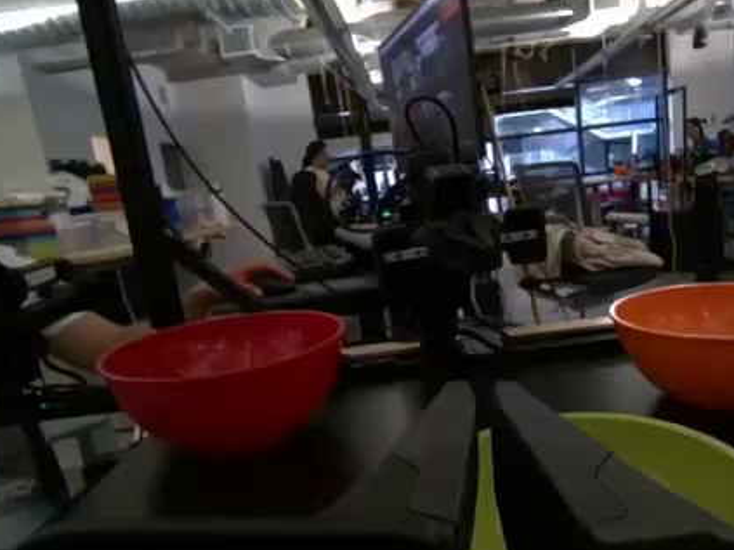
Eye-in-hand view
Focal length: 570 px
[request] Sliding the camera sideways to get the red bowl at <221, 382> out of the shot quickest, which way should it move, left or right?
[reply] right
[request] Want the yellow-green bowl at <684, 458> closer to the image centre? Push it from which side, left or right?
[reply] right
